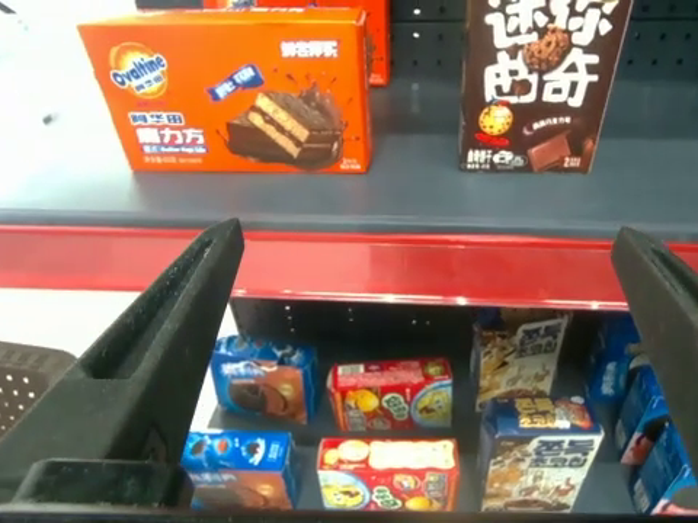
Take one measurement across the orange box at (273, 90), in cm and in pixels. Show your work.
Physical span ≈ 17.7 cm
Edges: (102, 90), (367, 90)
Span in the image = 367 - 102 = 265 px
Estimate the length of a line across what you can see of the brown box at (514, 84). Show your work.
Physical span ≈ 9.1 cm
Edges: (463, 84), (610, 86)
Span in the image = √((610 - 463)² + (86 - 84)²) = 147 px
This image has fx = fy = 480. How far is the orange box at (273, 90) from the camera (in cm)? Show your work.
Depth = focal length · physical span / span in the image = 480 · 17.7 / 265 = 32.1 cm
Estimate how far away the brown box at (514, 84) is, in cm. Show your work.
Depth = focal length · physical span / span in the image = 480 · 9.1 / 147 = 29.7 cm
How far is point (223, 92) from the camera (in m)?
0.30
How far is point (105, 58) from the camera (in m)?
0.30
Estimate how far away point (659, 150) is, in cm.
36.6
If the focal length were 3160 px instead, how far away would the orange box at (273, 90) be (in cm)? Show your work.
Depth = focal length · physical span / span in the image = 3160 · 17.7 / 265 = 211.1 cm
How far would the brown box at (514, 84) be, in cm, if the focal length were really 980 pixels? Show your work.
Depth = focal length · physical span / span in the image = 980 · 9.1 / 147 = 60.7 cm
